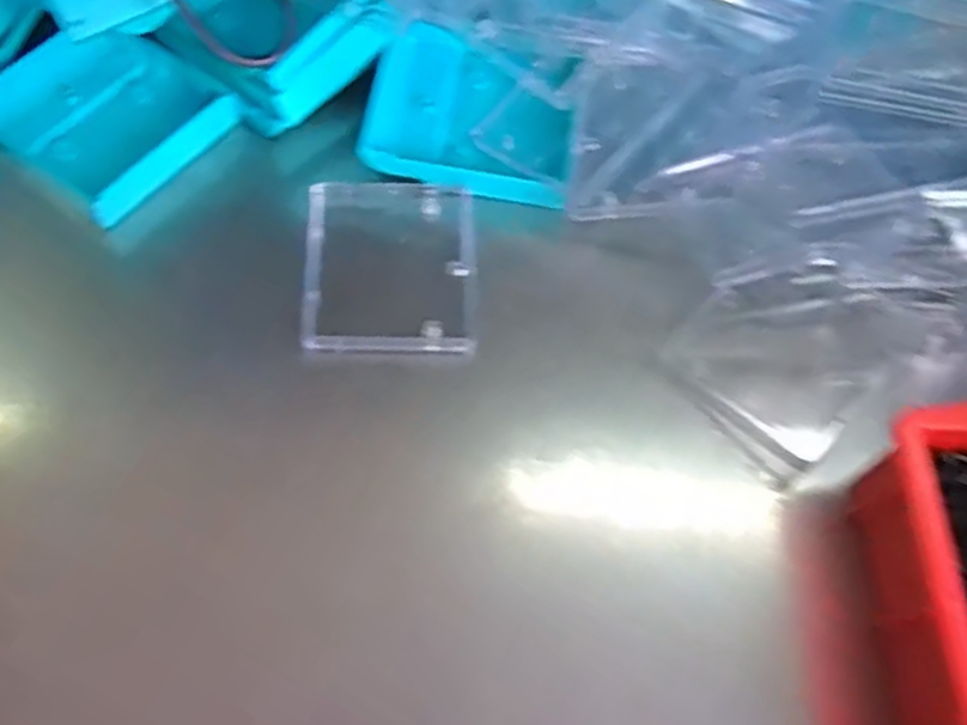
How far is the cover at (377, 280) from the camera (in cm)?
44.0
